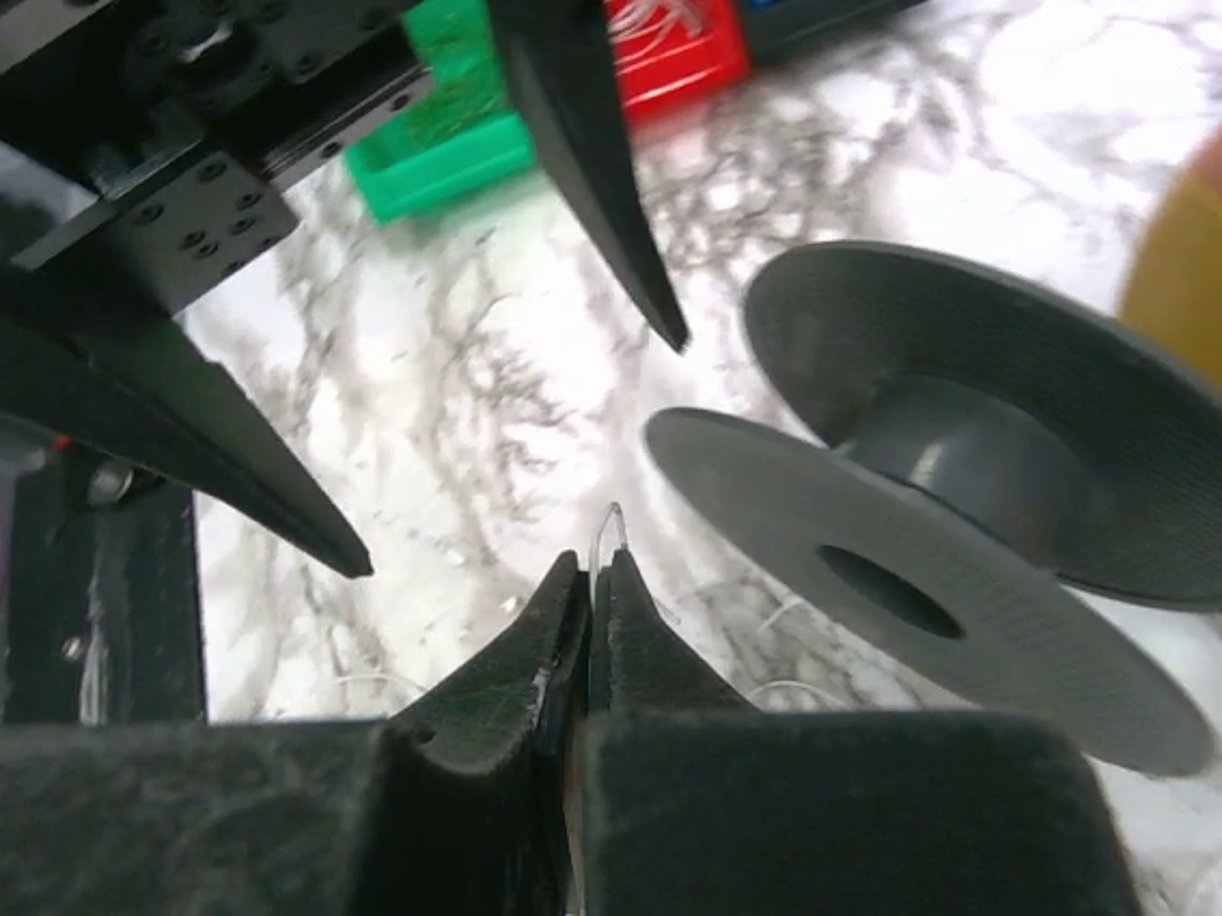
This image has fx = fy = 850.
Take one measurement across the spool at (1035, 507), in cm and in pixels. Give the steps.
Physical span ≈ 18.6 cm
Endpoints: (753, 346), (1213, 609)
Apparent span = √((1213 − 753)² + (609 − 346)²) = 530 px
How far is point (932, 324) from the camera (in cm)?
25.4
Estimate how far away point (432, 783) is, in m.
0.04
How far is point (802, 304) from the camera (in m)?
0.29
